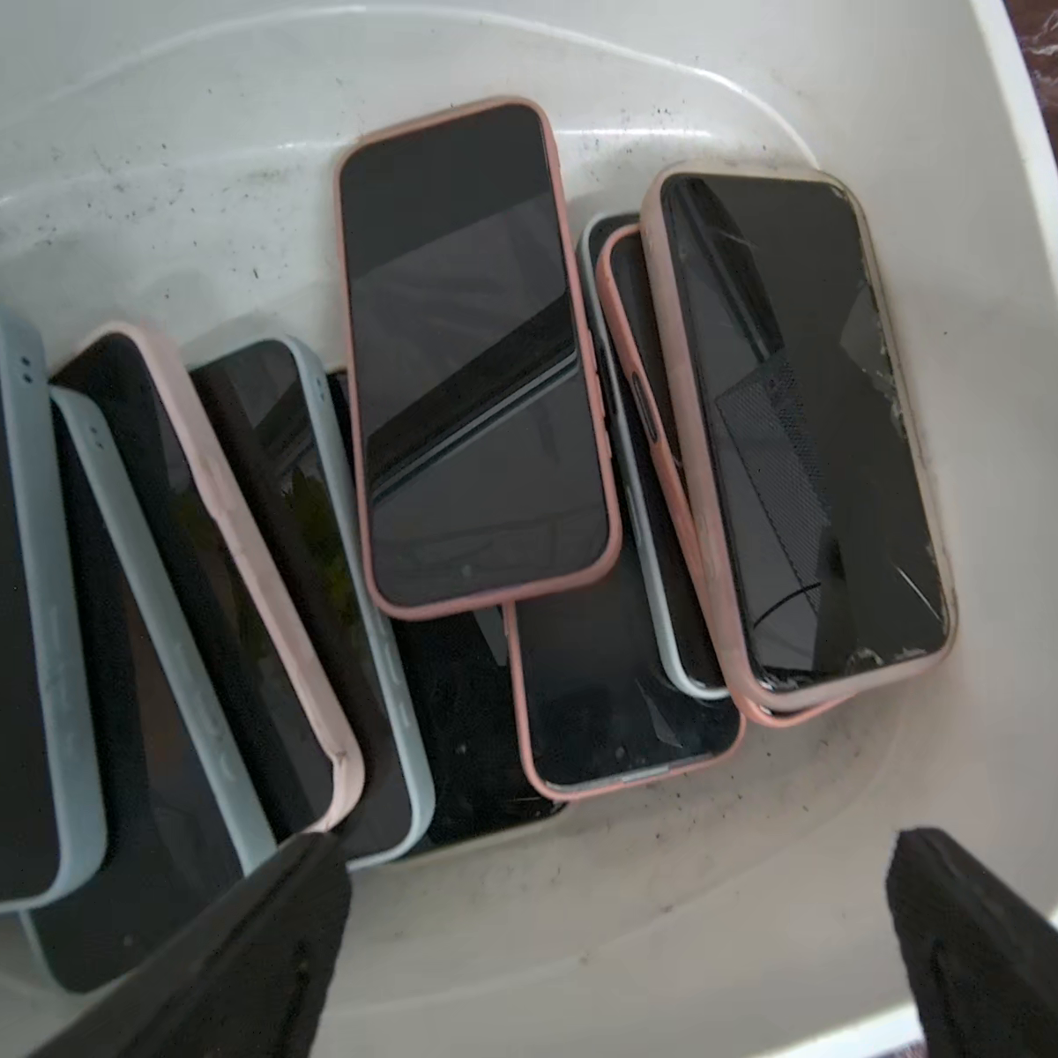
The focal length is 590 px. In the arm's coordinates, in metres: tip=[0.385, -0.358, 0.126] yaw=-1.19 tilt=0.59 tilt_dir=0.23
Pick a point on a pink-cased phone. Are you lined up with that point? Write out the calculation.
Pink-cased phone: at (473, 358)
Spot straight below the gripper: (589, 738)
Error right in the picture ≈ -0.035 m
Error up in the picture ≈ 0.107 m
Picture right, in the arm's axes = (cos(yaw), sin(yaw)) = (cos(-1.19), sin(-1.19)) = (0.372, -0.928)
Picture up, in the arm's axes = (-sin(yaw), cos(yaw)) = (0.928, 0.372)
Move = error right × picture right + error up × picture up = -0.035 × (0.372, -0.928) + 0.107 × (0.928, 0.372) = (0.086, 0.072) m
Target = tip + move = (0.385, -0.358) + (0.086, 0.072) = (0.471, -0.286) m
Length of the move = √(0.086² + 0.072²) = 0.112 m
Lined up (within 0.02 m)? 0.112 ≥ 0.02, so no
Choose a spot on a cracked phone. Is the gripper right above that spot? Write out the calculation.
Cracked phone: at (800, 431)
Spot straight below the gripper: (589, 738)
Error right in the picture ≈ 0.064 m
Error up in the picture ≈ 0.087 m
Picture right, in the arm's axes = (cos(yaw), sin(yaw)) = (cos(-1.19), sin(-1.19)) = (0.372, -0.928)
Picture up, in the arm's axes = (-sin(yaw), cos(yaw)) = (0.928, 0.372)
Move = error right × picture right + error up × picture up = 0.064 × (0.372, -0.928) + 0.087 × (0.928, 0.372) = (0.105, -0.027) m
Target = tip + move = (0.385, -0.358) + (0.105, -0.027) = (0.490, -0.385) m
Length of the move = √(0.105² + (-0.027)²) = 0.108 m
Lined up (within 0.02 m)? 0.108 ≥ 0.02, so no
